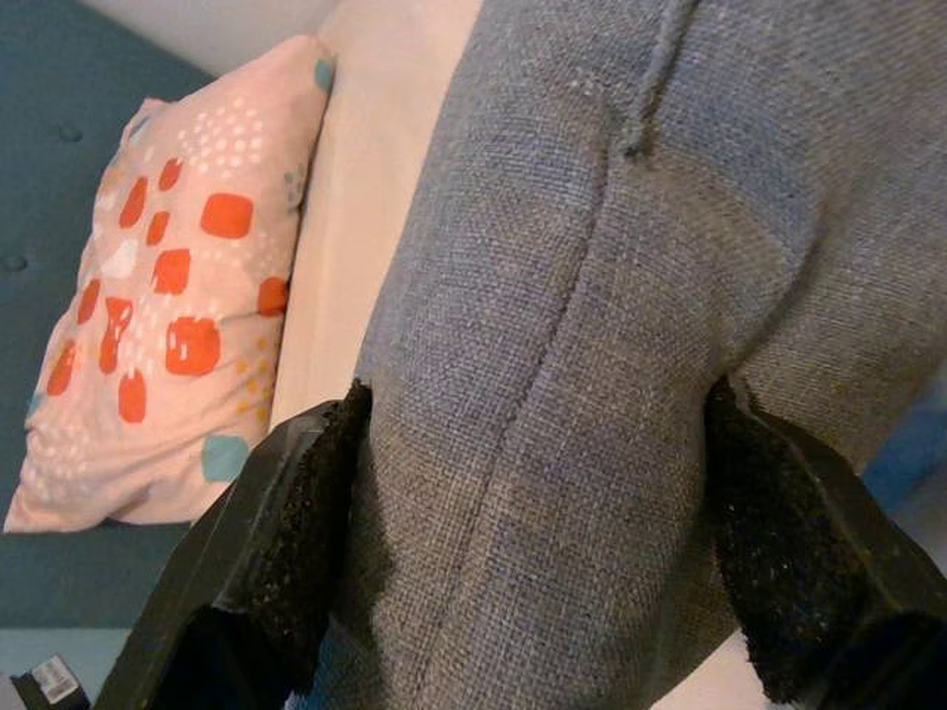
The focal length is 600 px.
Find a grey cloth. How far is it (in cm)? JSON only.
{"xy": [580, 277], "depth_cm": 8.0}
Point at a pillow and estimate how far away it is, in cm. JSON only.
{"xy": [150, 413], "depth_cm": 65.2}
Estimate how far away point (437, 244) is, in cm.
9.6
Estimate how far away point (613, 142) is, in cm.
8.2
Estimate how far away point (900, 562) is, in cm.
6.6
